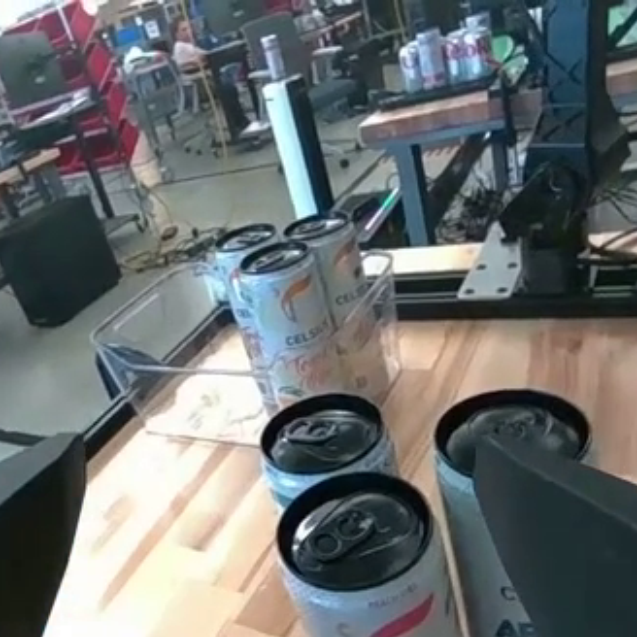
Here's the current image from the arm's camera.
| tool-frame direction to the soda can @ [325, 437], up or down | Down. |
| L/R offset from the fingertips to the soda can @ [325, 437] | 2.9 centimeters to the right. |
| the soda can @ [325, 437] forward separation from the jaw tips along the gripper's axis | 14.1 centimeters. |
